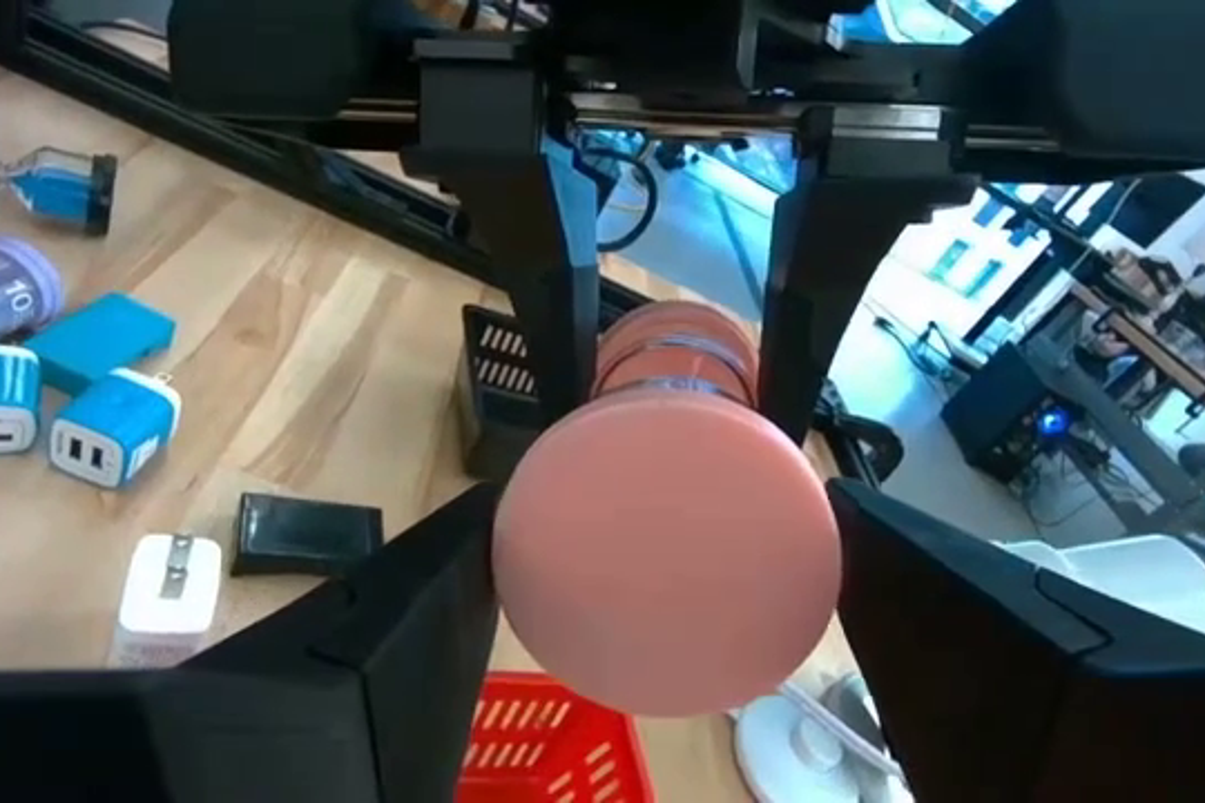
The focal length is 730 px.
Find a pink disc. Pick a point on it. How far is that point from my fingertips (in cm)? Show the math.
Where the fingertips would meet: pixel (680, 518), depth ≈ 10.9 cm
Pink disc: pixel (670, 547), depth ≈ 9.1 cm
Ahead = object depth - fingertip depth = 9.1 - 10.9 = -1.8 cm
Right of the fingertips ≈ -0.3 cm
Down from the fingertips ≈ 0.1 cm
Distance = √(ahead² + right² + down²) = √((-1.8)² + (-0.3)² + 0.1²) = 1.8 cm
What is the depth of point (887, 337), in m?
3.82
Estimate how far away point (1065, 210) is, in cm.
356.2
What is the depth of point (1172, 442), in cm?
287.7
